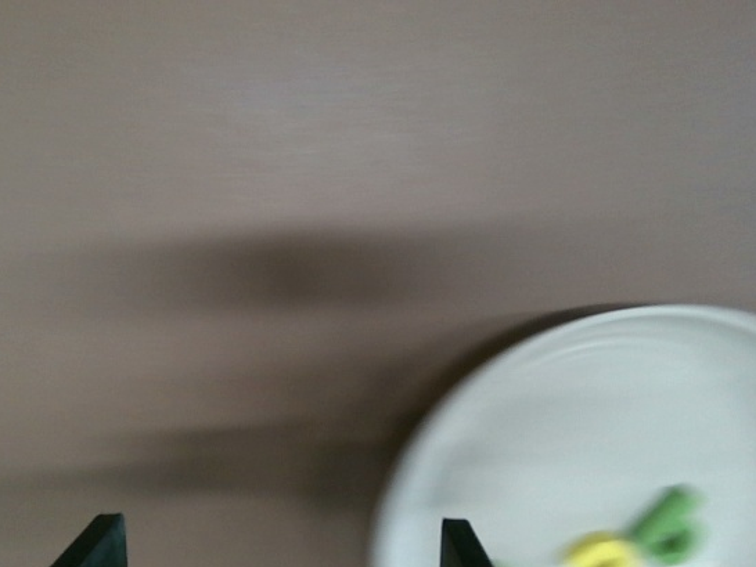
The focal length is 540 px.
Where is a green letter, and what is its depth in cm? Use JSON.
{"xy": [669, 526], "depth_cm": 22.3}
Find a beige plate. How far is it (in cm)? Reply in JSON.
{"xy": [542, 458], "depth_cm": 22.0}
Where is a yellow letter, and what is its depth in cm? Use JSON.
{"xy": [600, 558], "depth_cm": 22.5}
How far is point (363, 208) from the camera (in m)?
0.203
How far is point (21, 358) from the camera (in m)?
0.217
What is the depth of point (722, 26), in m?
0.187
